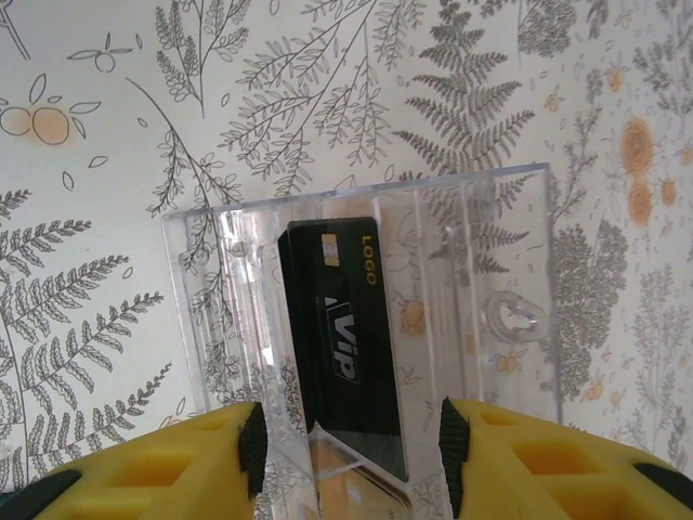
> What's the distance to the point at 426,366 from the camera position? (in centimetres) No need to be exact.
23 centimetres.
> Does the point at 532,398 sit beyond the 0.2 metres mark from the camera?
Yes.
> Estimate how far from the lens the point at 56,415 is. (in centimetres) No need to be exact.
16 centimetres.
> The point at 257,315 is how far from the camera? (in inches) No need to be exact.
7 inches.
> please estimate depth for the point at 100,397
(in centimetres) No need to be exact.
16 centimetres.
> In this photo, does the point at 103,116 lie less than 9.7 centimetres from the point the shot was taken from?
No.
